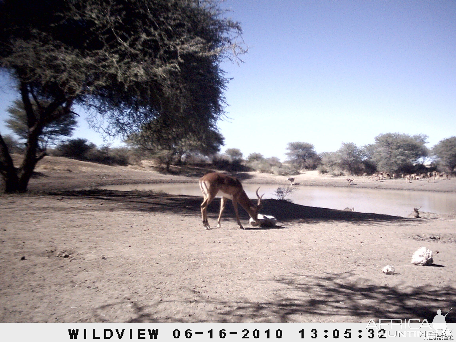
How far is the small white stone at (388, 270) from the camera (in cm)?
539.5
